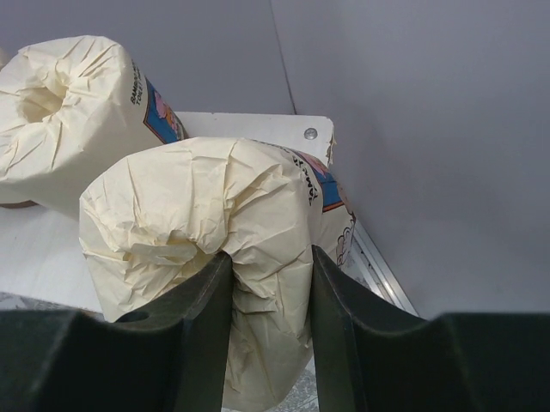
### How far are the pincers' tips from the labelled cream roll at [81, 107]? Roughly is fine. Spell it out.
Fifteen centimetres.

